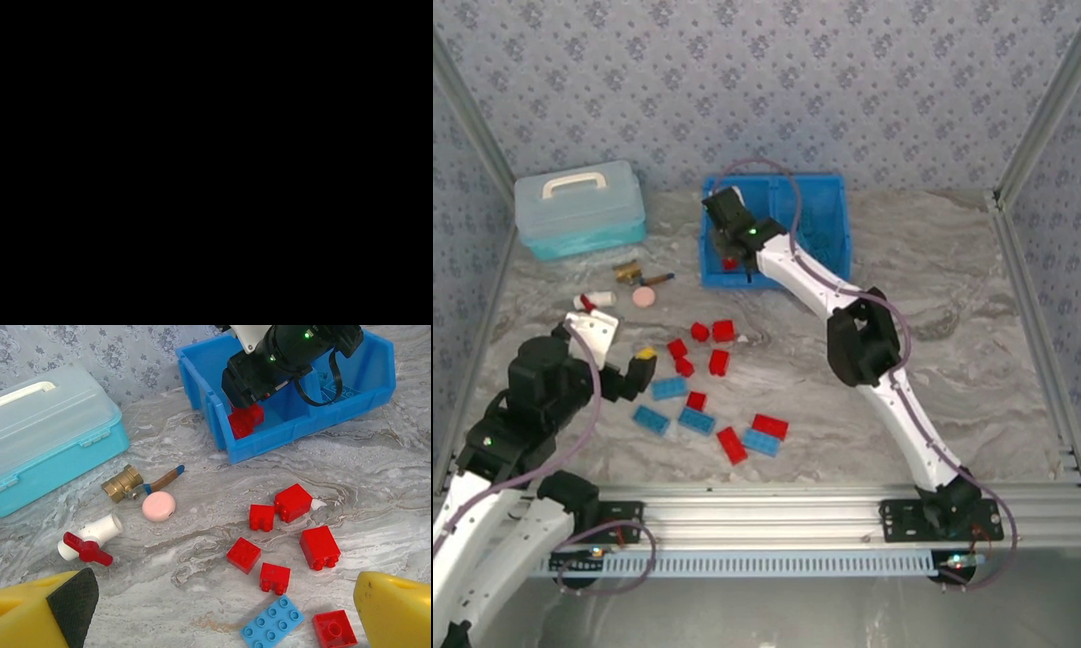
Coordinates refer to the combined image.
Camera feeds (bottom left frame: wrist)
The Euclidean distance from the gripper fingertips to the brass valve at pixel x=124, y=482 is fourteen inches.
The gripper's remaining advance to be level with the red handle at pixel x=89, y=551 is seven inches.
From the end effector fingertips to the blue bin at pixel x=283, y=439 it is fourteen inches.
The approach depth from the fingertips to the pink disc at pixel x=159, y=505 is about eleven inches.
